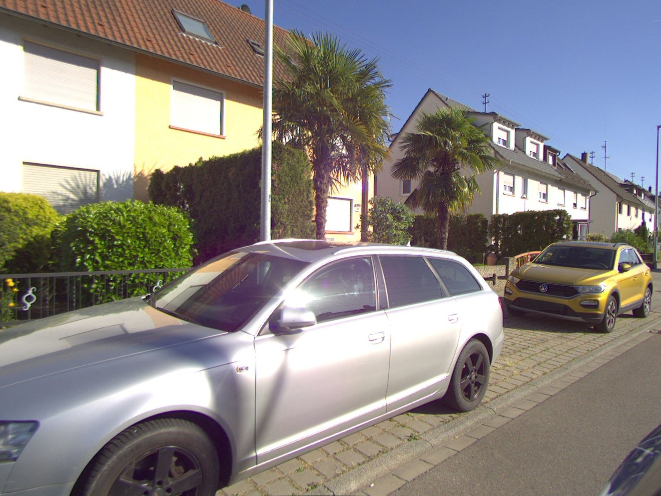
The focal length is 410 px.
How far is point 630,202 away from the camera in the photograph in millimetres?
45855

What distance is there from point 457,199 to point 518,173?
54.1ft

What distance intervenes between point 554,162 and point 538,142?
3498 millimetres

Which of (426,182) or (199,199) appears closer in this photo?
(199,199)

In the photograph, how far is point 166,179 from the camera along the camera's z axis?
31.2 feet

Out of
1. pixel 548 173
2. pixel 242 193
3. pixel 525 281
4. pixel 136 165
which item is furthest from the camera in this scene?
pixel 548 173

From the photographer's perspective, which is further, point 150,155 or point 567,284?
point 150,155

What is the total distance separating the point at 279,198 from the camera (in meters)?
6.57

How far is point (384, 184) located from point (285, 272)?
2802cm

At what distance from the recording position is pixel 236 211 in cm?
694

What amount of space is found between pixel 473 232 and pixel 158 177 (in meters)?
14.0

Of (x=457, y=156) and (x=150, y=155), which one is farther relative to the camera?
(x=457, y=156)

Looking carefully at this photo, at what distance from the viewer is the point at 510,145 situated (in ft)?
88.4

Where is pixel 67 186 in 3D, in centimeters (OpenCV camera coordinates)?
(-643, -143, 981)

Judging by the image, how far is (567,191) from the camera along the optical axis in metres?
32.4

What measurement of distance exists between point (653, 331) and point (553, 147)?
2867 centimetres

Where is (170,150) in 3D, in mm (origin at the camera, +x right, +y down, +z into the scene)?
(-4503, -2635, 11387)

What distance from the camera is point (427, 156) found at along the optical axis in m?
13.4

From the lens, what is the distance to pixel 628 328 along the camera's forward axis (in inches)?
301

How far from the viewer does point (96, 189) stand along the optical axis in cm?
1023

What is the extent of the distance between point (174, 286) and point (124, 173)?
875 cm

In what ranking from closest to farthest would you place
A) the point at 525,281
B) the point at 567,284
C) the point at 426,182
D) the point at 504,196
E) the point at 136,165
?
the point at 567,284 < the point at 525,281 < the point at 136,165 < the point at 426,182 < the point at 504,196

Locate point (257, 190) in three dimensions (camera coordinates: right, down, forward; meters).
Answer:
(-1.17, -0.88, 6.55)
